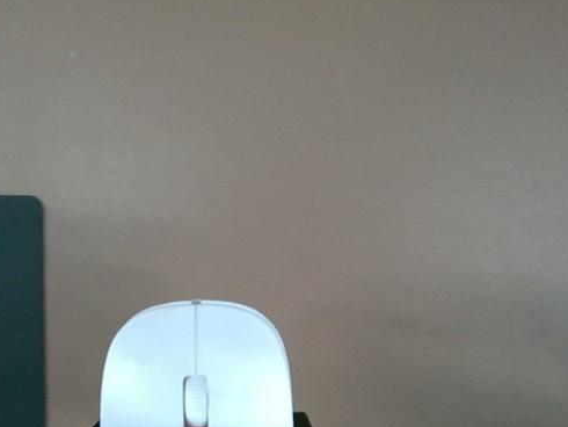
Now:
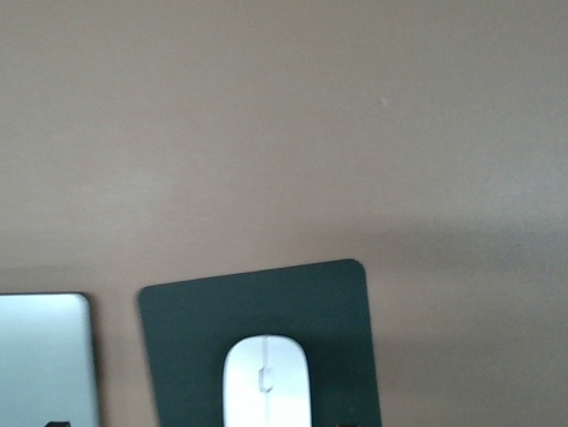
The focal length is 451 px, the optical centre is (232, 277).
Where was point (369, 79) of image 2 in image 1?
[62, 32]
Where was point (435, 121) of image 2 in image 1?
[114, 78]
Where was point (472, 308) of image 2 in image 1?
[130, 260]
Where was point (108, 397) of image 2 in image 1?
out of view
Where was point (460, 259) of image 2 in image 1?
[124, 212]
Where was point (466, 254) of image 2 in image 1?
[129, 208]
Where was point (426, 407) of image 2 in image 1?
[83, 349]
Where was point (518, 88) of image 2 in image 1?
[187, 58]
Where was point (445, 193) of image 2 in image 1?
[116, 147]
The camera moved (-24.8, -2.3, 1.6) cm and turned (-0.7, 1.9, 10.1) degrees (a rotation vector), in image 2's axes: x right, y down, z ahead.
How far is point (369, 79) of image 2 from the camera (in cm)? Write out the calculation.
Same point in image 1: (62, 32)
Lens distortion: small
Corrected for the turn = (62, 32) rotated by (0.7, -1.9, -10.1) degrees = (2, 57)
Parallax in x = 2 - 369 = -367 px
Pixels from centre = 2 - 232 = -230 px
Depth = (focal length * move right - pixels from centre * move ahead) / parallax = (451 * (-24.8) - (-230) * 1.6) / (-367) = (-11184.8 - (-368)) / (-367) = -10816.8 / (-367) = 29.5 cm
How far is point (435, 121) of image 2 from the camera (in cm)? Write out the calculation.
Same point in image 1: (114, 78)
Lens distortion: small
Corrected for the turn = (114, 78) rotated by (0.7, -1.9, -10.1) degrees = (63, 95)
Parallax in x = 63 - 435 = -372 px
Pixels from centre = 63 - 232 = -169 px
Depth = (focal length * move right - pixels from centre * move ahead) / parallax = (451 * (-24.8) - (-169) * 1.6) / (-372) = (-11184.8 - (-270.4)) / (-372) = -10914.4 / (-372) = 29.3 cm
